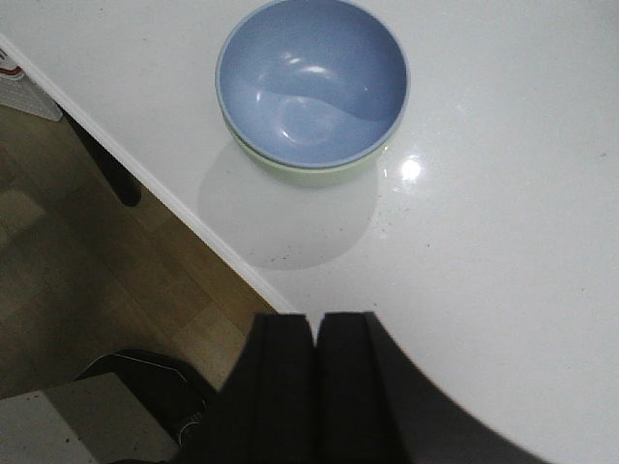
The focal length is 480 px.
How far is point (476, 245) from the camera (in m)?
0.353
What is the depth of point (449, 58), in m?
0.433
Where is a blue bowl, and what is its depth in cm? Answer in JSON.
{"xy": [312, 76], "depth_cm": 38.7}
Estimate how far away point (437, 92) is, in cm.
41.6
